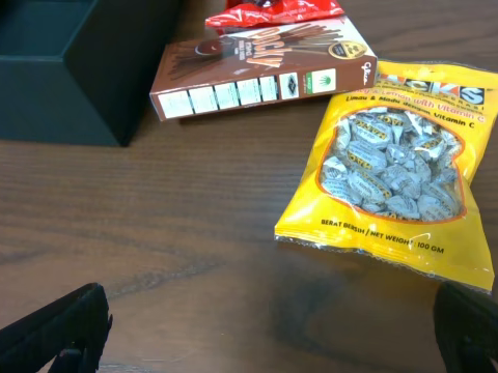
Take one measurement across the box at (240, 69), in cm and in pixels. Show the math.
Physical size ≈ 14.3 cm
Opposite edges: (154, 83), (369, 49)
Size in the image = sqrt((369 - 154)^2 + (83 - 49)^2) = 218 px
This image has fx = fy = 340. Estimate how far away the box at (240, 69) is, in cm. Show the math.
Distance from the camera = focal length * physical size / size in the image = 340 * 14.3 / 218 = 22.3 cm
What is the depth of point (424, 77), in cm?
24.1
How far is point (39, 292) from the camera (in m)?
0.191
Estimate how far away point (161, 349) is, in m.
0.172
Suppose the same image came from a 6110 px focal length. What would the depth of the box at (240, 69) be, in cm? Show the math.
Distance from the camera = focal length * physical size / size in the image = 6110 * 14.3 / 218 = 400.8 cm
